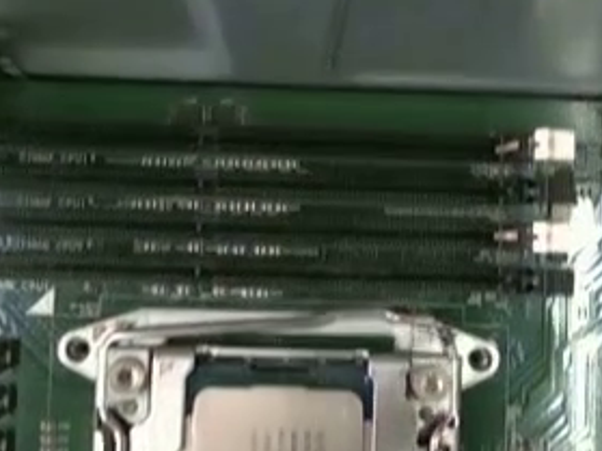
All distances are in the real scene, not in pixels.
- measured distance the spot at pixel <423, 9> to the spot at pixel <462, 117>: 0.065 m
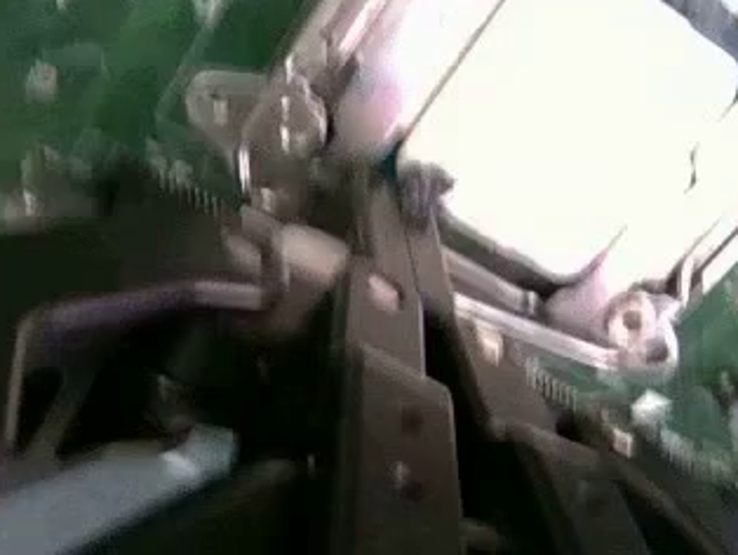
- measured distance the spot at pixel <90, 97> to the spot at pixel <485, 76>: 0.063 m
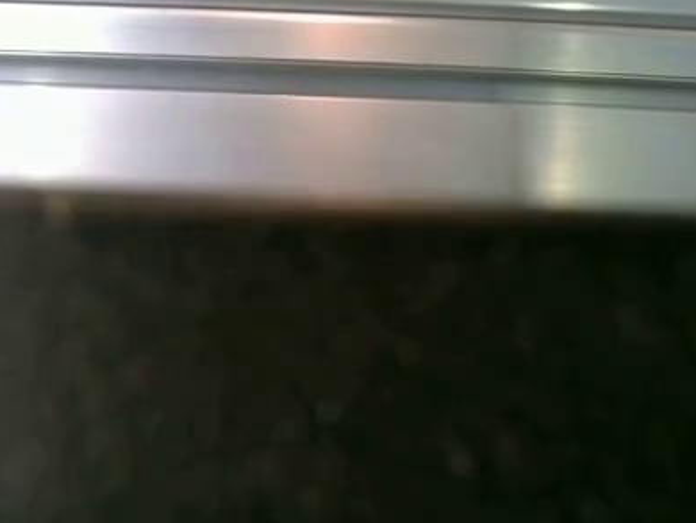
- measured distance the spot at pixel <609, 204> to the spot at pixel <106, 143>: 0.142 m
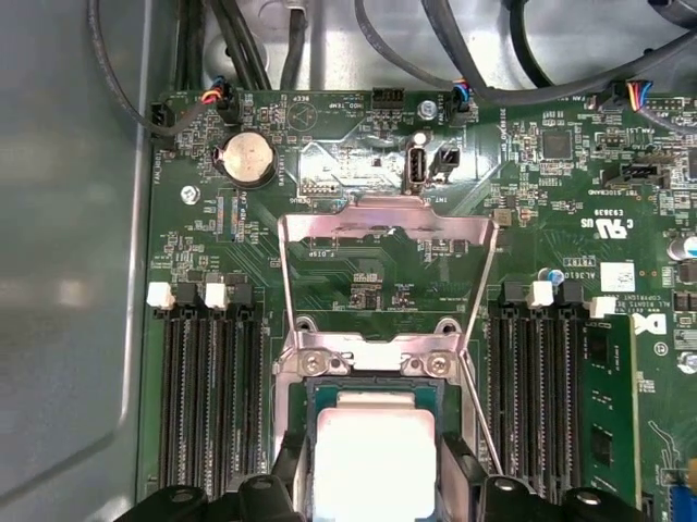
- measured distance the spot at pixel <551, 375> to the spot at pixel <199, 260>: 0.142 m
